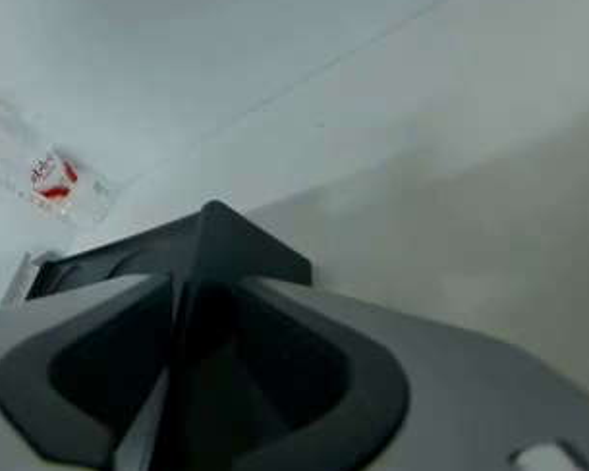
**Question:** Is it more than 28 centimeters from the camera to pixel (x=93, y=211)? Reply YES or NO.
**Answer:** YES

